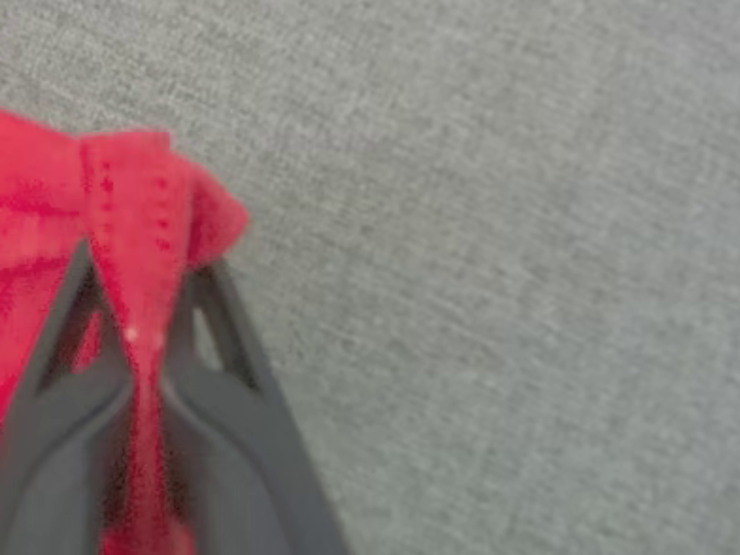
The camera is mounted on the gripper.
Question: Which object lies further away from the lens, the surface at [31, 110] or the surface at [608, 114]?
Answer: The surface at [608, 114]

